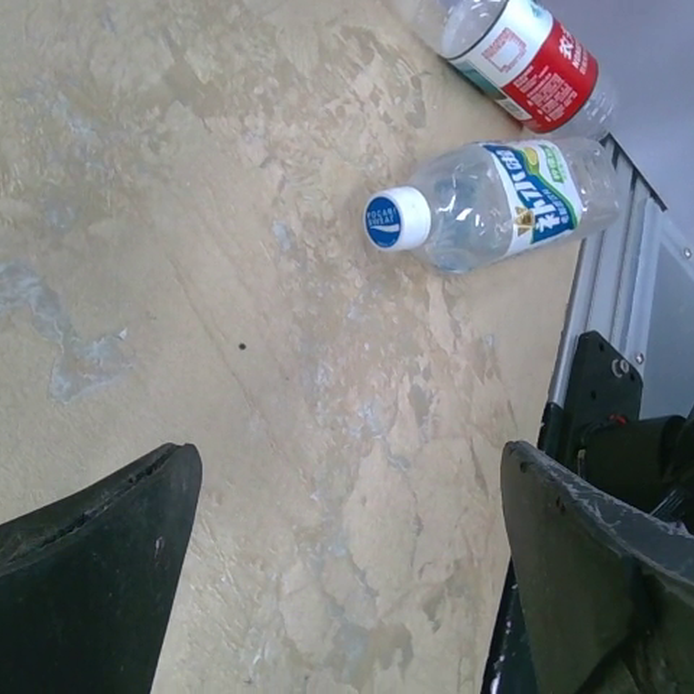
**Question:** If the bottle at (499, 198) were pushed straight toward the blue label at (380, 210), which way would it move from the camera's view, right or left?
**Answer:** left

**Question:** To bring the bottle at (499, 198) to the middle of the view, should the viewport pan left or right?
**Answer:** right

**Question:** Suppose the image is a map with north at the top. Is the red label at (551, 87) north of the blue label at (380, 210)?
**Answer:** yes

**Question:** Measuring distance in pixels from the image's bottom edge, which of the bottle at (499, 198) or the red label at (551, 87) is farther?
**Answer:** the red label

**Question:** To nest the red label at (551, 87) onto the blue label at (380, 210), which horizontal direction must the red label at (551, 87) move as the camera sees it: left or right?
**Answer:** left

